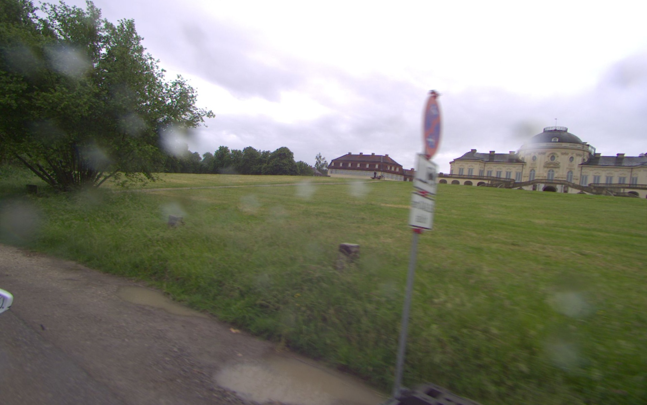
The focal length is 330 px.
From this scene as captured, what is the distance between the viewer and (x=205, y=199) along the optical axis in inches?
583

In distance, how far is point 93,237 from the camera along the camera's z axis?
25.8 feet

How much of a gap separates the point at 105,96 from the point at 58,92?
6.45 ft

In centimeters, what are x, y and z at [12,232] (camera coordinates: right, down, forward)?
(-793, 51, 843)

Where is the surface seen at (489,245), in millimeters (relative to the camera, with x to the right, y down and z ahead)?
(4156, 825, 8423)

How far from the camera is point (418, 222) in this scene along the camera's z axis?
319 centimetres

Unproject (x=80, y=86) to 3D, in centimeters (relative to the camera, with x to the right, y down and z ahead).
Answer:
(-724, -354, 983)

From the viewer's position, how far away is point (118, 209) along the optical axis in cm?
957

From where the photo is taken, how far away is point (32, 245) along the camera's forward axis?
305 inches

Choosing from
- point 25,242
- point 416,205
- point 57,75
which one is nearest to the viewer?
point 416,205

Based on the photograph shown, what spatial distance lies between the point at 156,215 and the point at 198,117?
7.10 meters

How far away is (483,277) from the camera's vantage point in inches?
195

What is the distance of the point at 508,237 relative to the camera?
935cm

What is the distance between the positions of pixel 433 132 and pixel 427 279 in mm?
2666

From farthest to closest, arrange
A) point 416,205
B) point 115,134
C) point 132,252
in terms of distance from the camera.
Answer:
point 115,134
point 132,252
point 416,205

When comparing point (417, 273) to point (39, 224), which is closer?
point (417, 273)

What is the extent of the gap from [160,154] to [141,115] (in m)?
1.56

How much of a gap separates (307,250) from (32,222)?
7041 mm

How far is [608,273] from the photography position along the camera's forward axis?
6.47m

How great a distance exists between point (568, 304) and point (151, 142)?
535 inches

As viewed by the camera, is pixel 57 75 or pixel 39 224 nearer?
pixel 39 224

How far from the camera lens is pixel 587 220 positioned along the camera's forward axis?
47.6 feet

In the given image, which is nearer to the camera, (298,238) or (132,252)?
(298,238)
